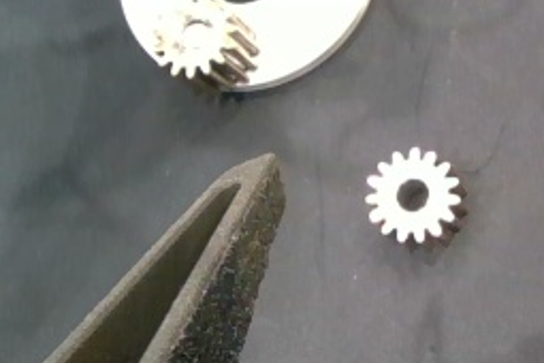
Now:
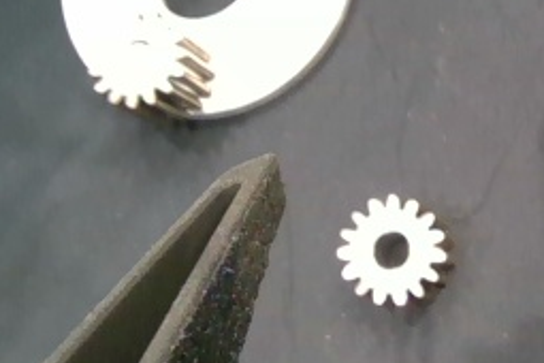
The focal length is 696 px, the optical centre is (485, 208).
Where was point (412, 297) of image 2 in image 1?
[431, 236]
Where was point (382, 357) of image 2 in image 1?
[404, 294]
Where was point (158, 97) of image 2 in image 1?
[213, 67]
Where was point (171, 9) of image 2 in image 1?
out of view
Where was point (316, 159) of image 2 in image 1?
[345, 121]
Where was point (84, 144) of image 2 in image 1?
[137, 110]
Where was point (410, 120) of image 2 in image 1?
[428, 86]
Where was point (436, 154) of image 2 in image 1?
[451, 115]
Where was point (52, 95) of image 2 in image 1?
[108, 68]
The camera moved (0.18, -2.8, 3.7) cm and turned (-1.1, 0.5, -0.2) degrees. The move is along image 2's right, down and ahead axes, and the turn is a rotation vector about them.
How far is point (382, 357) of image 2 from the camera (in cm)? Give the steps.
Match in image 1: (404, 294)
Lens distortion: small
Without the rotation = (404, 294) rotated by (1.1, -0.5, 0.2) degrees = (398, 280)
Shift in y = 280 − 357 = -77 px
Pixels from centre = 280 − 208 = 72 px
Depth = (focal length × move down − pixels from centre × move ahead) / shift = (696 × (-2.8) − 72 × 3.7) / (-77) = (-1948.8 − 266.4) / (-77) = -2215.2 / (-77) = 28.8 cm
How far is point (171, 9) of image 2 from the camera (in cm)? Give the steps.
Match in image 1: out of view, so can't triangulate
Estimated depth ≈ 31.8 cm
